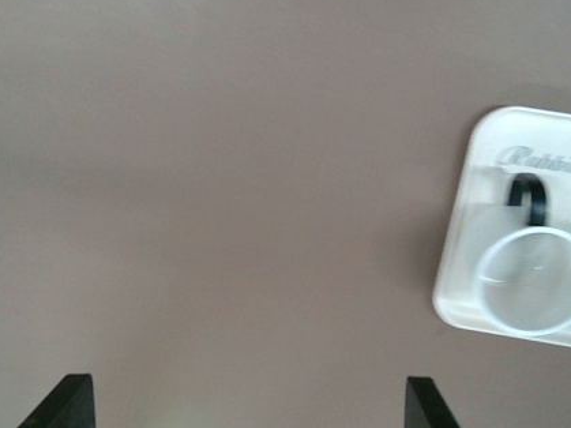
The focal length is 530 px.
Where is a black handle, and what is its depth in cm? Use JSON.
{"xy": [528, 184], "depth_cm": 43.4}
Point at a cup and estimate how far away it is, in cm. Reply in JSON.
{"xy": [537, 277], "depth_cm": 50.6}
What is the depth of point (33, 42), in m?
0.504
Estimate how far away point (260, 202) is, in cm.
52.3
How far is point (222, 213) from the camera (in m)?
0.531
